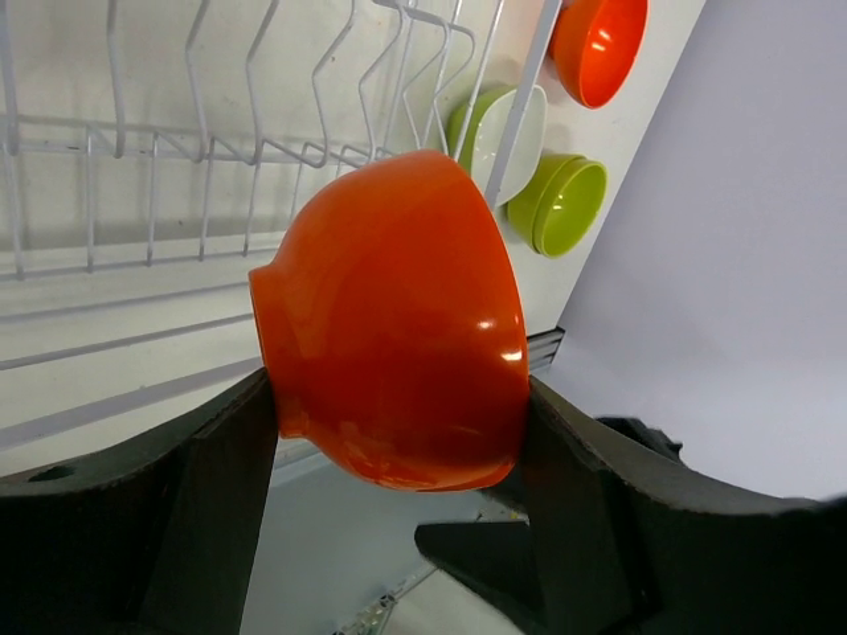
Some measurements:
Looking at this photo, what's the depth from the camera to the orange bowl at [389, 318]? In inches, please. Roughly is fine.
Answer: Roughly 5 in from the viewpoint.
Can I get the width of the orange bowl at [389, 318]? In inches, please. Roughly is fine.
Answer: 3 in
